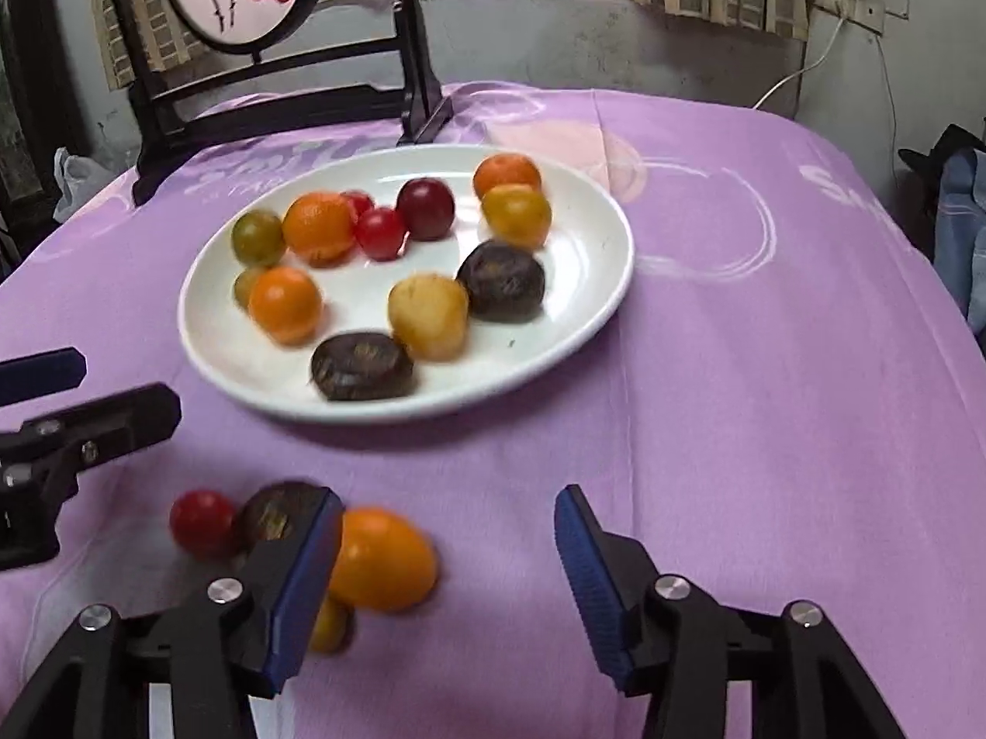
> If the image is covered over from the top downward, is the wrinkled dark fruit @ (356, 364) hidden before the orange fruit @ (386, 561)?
yes
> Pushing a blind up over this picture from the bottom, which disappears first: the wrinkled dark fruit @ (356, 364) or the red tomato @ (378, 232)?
the wrinkled dark fruit
